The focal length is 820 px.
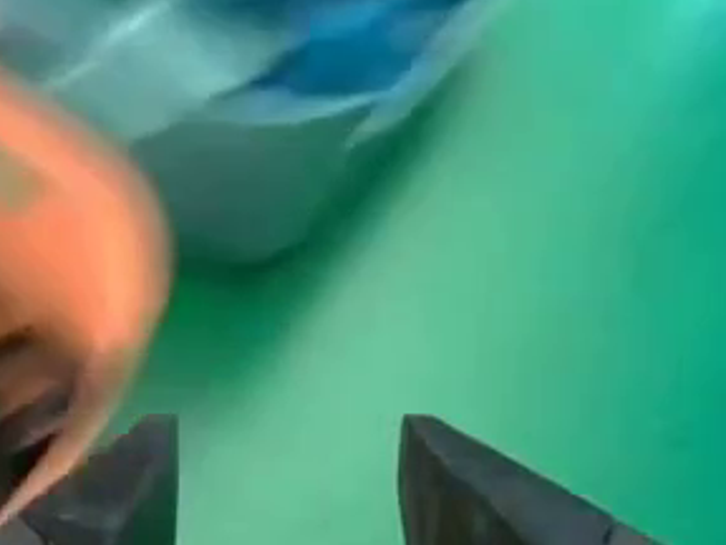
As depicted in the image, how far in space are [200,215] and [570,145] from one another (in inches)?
8.55

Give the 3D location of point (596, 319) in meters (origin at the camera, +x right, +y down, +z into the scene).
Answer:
(0.102, 0.022, 0.392)

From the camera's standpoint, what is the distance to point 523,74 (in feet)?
1.55

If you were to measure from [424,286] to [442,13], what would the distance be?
0.14 meters

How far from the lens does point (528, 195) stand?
1.387 ft

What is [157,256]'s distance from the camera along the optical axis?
349mm

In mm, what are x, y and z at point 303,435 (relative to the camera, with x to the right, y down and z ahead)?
(-24, 64, 322)

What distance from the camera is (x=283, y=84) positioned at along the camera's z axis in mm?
405

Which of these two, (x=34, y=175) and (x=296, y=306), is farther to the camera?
(x=296, y=306)

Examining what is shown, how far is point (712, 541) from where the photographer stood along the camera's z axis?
1.131ft

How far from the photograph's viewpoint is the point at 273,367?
335 mm

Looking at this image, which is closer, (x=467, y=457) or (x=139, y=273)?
(x=467, y=457)

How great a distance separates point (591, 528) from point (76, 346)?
9.35 inches

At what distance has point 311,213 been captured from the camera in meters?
0.34

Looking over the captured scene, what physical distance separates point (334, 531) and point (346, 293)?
105 millimetres

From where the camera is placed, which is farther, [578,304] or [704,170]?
[704,170]

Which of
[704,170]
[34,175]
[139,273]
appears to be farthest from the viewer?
[704,170]

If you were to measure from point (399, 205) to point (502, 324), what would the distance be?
7.4cm

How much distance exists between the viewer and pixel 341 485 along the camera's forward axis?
315 mm

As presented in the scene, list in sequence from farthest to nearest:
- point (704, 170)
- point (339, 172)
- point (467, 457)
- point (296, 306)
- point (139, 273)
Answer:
1. point (704, 170)
2. point (296, 306)
3. point (339, 172)
4. point (139, 273)
5. point (467, 457)

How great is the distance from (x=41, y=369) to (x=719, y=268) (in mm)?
321

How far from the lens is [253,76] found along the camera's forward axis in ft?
1.34

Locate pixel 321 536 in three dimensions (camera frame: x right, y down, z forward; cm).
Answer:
(-1.6, 9.8, 30.2)
